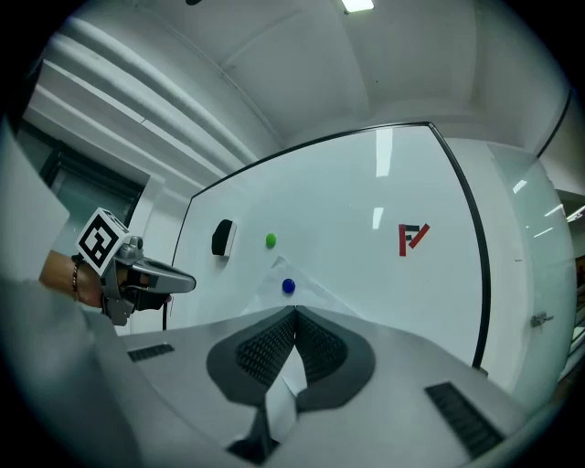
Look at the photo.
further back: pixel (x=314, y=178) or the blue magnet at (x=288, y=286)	Pixel (x=314, y=178).
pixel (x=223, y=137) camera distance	64.7 cm.
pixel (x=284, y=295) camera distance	27.5 cm.
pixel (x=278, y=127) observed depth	174.3 cm.
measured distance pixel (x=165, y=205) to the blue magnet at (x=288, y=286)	105.1 cm.
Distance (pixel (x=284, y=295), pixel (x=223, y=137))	87.2 cm.
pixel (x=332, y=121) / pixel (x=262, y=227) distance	208.3 cm.
